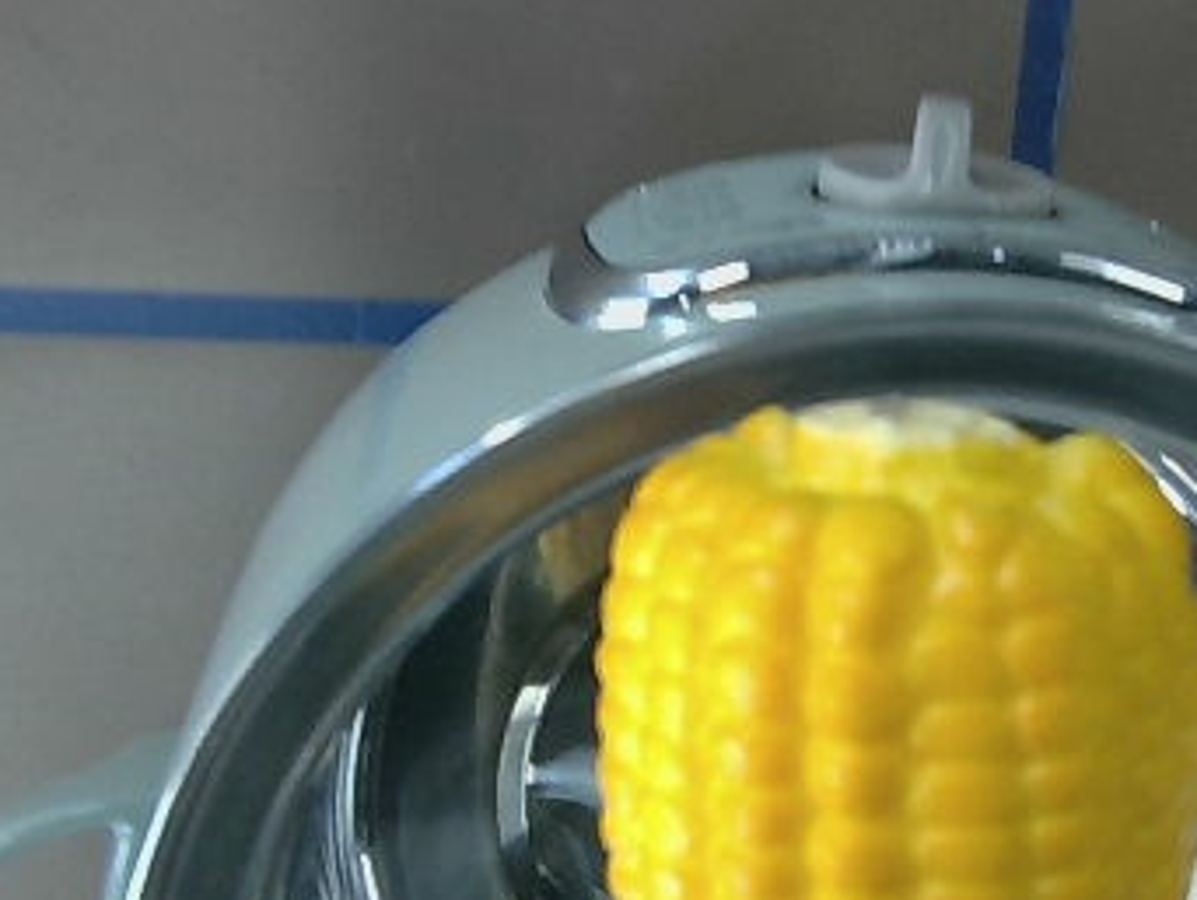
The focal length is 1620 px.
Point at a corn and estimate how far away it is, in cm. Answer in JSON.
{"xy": [901, 667], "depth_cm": 13.1}
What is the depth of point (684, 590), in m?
0.139
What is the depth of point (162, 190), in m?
0.340
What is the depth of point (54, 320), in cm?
34.4
